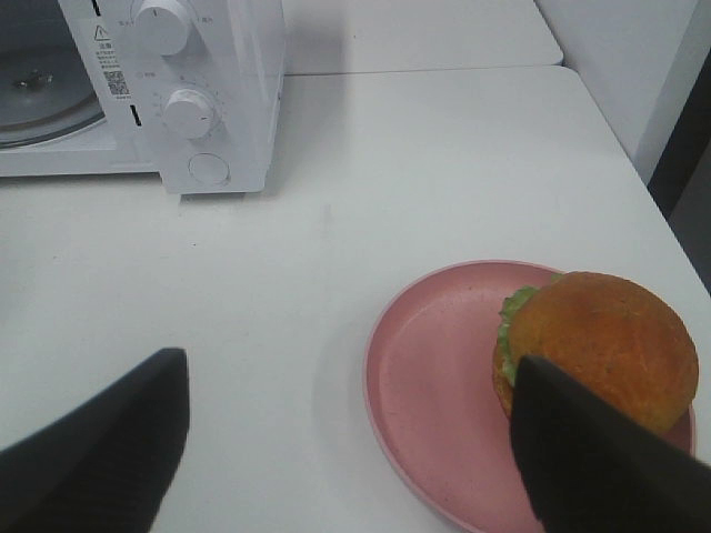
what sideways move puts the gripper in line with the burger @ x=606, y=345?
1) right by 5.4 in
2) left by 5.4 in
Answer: 1)
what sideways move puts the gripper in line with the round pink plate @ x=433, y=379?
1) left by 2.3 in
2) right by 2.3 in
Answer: 2)
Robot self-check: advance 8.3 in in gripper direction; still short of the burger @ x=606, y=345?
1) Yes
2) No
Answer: 2)
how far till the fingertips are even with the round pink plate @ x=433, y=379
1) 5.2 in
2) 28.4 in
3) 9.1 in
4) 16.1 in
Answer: 3)
